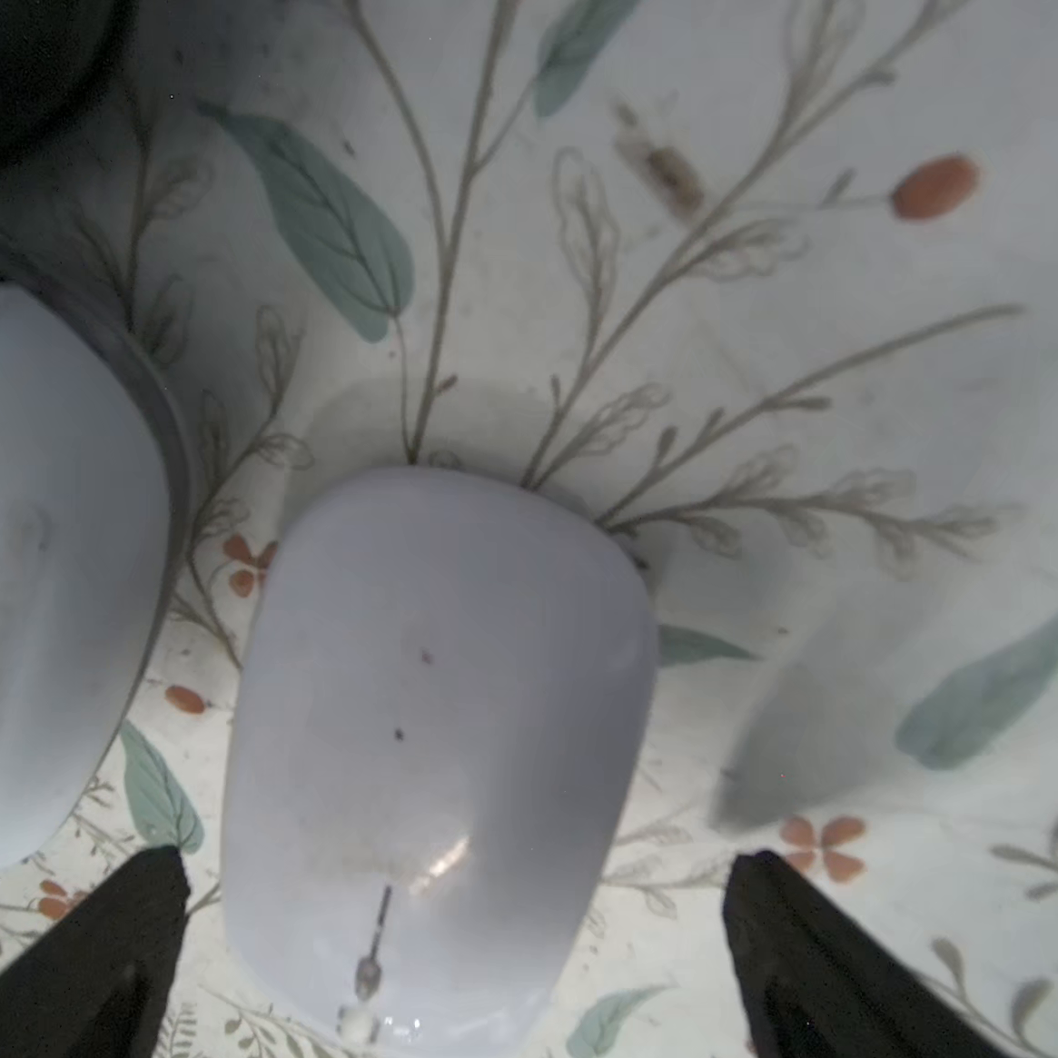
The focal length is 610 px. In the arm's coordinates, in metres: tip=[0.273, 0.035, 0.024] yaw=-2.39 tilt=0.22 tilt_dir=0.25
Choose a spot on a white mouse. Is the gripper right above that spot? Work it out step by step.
White mouse: at (436, 755)
Where the gripper would land: (464, 883)
Gap right in the image ~ -0.004 m
Gap up in the image ~ 0.025 m
Image right, in the arm's axes = (cos(yaw), sin(yaw)) = (cos(-2.39), sin(-2.39)) = (-0.731, -0.683)
Image up, in the arm's axes = (-sin(yaw), cos(yaw)) = (0.683, -0.731)
Move = gap right * image right + gap up * image up = -0.004 * (-0.731, -0.683) + 0.025 * (0.683, -0.731) = (0.020, -0.016) m
Target = tip + move = (0.273, 0.035) + (0.020, -0.016) = (0.293, 0.019) m
Distance to move = sqrt(0.020**2 + (-0.016)**2) = 0.026 m
Lined up (within 0.02 m)? 0.026 >= 0.02, so no
